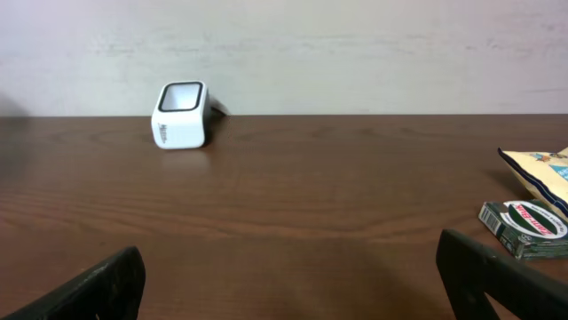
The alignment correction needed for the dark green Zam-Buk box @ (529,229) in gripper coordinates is 24.6cm to the right and 11.1cm down.
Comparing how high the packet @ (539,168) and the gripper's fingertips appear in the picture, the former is higher.
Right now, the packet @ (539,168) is 38.3cm from the gripper tips.
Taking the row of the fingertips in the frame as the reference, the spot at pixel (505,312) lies below it.
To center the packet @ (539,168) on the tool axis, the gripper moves 29.9cm to the right and 7.7cm down.
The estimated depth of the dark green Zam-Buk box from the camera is 28.5cm.
